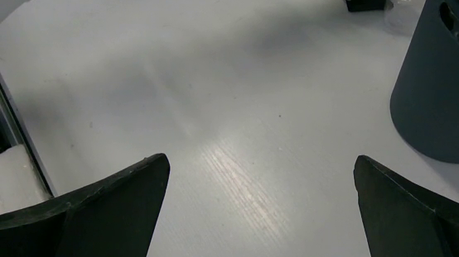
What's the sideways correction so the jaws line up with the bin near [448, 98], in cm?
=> 18.0 cm to the right.
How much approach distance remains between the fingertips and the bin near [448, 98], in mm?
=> About 143 mm.
